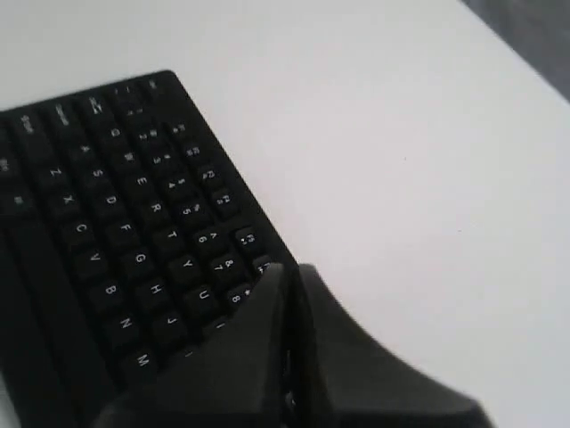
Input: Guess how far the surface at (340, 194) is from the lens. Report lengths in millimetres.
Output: 302 millimetres
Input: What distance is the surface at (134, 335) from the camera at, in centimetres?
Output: 20.5 centimetres
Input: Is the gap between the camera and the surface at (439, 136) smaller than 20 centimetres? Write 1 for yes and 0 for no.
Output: 0
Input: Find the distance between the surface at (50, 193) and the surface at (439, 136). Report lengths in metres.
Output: 0.281 metres
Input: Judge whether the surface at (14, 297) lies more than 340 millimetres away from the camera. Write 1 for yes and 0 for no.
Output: 0
